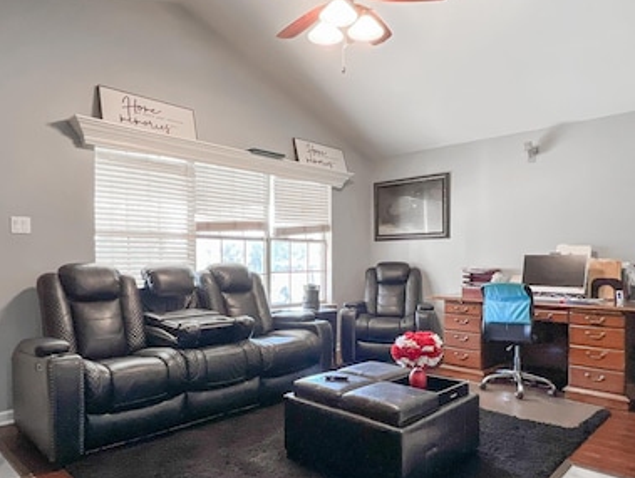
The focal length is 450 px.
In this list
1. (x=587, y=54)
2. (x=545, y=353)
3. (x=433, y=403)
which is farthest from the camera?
(x=545, y=353)

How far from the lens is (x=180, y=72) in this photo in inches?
158

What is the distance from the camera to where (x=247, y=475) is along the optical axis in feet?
7.00

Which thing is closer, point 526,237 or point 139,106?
point 139,106

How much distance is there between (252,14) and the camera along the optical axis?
13.1 ft

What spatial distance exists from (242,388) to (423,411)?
4.75 ft

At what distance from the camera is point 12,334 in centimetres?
302

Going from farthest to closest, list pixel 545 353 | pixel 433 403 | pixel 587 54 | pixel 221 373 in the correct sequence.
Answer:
pixel 545 353 → pixel 587 54 → pixel 221 373 → pixel 433 403

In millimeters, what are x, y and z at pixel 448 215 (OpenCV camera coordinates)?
(1442, -237, 5014)

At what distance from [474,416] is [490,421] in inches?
27.4

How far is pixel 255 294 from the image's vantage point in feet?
12.8

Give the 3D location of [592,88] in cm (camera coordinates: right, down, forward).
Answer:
(226, -122, 382)

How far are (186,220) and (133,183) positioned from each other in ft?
1.76

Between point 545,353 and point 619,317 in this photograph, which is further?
point 545,353

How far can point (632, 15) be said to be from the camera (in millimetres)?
3120

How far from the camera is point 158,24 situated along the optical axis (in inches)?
155

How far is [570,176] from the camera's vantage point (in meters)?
4.23

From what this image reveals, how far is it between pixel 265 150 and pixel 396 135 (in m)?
1.53

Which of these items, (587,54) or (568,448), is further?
(587,54)

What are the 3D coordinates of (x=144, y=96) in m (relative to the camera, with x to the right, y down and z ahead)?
(-1.40, -1.14, 3.75)

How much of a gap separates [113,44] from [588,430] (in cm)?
435

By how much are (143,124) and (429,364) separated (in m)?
2.86

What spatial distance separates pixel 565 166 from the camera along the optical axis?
4263 mm
